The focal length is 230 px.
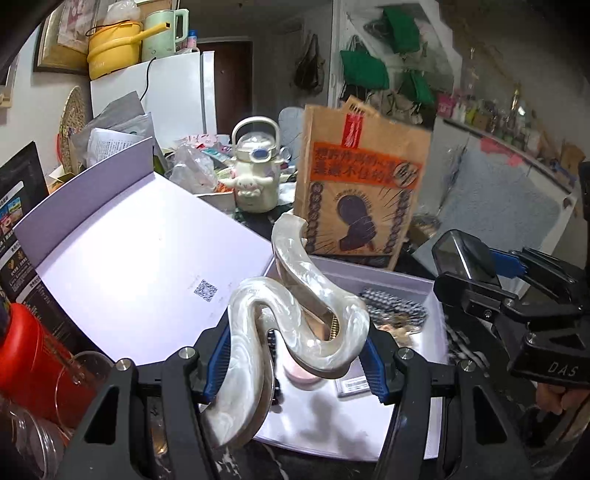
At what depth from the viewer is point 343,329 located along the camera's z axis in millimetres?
83

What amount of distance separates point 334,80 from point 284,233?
191.7 centimetres

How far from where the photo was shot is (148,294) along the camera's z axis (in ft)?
0.584

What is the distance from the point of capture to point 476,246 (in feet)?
0.364

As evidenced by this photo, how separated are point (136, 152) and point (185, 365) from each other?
28.2 cm

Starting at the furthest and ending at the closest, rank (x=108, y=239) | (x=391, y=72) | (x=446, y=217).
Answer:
(x=391, y=72)
(x=446, y=217)
(x=108, y=239)

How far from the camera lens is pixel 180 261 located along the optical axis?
0.708 ft

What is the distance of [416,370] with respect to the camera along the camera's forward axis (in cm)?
6.4

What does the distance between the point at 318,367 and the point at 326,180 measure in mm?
205

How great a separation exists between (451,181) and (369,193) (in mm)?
1470

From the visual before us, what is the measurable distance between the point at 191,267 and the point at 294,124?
2.301 ft

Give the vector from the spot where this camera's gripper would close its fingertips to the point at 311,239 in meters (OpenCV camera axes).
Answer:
(0.023, -0.048, 0.158)

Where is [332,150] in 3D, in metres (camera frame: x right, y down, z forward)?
(0.040, -0.104, 0.219)

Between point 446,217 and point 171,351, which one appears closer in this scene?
point 171,351

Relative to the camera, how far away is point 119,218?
0.668 feet

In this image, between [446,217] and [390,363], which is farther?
[446,217]

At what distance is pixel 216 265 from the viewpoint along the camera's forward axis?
0.235 metres

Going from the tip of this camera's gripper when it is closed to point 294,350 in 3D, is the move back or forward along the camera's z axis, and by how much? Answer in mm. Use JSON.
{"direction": "back", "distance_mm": 47}

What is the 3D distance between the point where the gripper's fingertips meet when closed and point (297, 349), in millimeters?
48

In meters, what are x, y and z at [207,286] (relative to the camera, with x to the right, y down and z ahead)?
(-0.087, 0.037, 0.215)

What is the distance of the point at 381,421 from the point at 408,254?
304 mm

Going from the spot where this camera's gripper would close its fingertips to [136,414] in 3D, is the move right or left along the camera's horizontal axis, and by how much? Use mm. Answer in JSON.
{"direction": "left", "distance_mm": 50}

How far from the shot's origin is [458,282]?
10.0 centimetres

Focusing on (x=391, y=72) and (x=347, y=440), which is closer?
(x=347, y=440)

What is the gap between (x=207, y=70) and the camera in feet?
2.021

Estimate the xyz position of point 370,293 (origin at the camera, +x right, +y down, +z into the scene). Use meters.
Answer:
(0.098, 0.056, 0.277)

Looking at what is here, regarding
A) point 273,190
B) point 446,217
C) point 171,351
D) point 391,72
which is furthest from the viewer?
point 391,72
